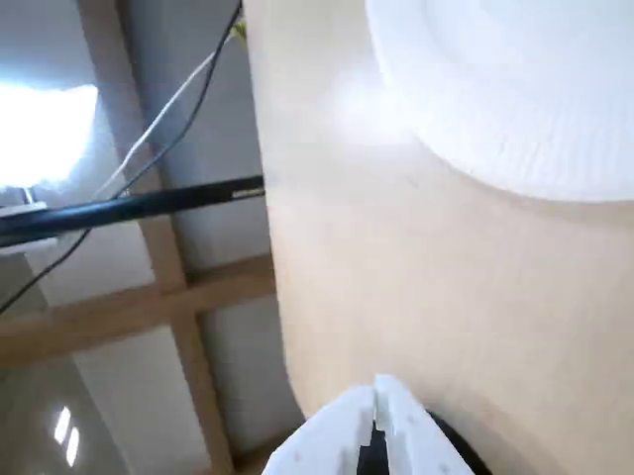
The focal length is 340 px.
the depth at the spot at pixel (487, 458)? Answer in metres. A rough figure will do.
0.17 m, roughly.
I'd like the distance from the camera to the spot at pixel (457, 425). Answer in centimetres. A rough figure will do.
Maybe 18 cm.
